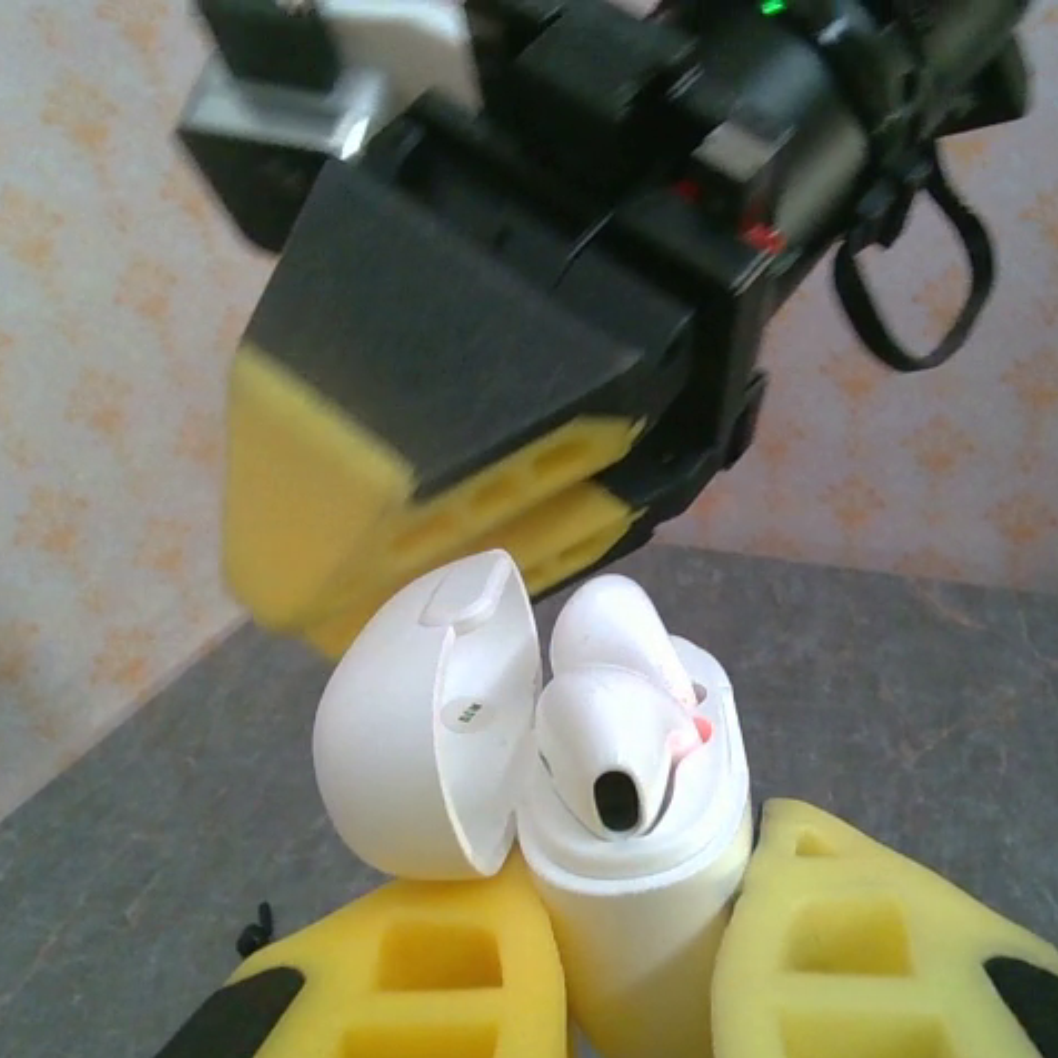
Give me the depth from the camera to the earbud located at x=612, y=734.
6.9 centimeters.

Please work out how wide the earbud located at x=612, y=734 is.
1.2 centimeters.

